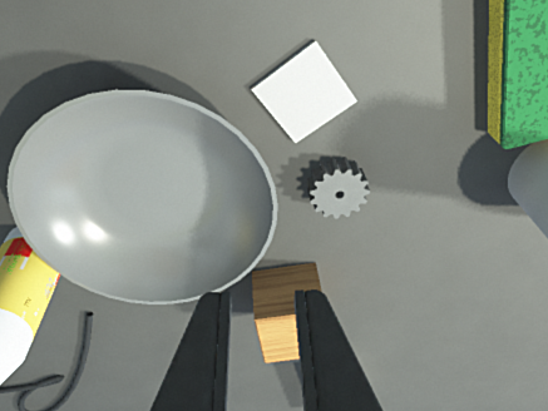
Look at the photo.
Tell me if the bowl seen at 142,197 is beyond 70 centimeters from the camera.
No
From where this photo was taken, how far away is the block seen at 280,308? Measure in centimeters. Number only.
35.8
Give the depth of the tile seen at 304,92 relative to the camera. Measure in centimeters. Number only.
30.1
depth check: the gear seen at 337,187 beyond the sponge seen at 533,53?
Yes
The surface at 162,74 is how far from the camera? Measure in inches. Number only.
11.5
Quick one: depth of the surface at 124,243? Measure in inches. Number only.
14.1
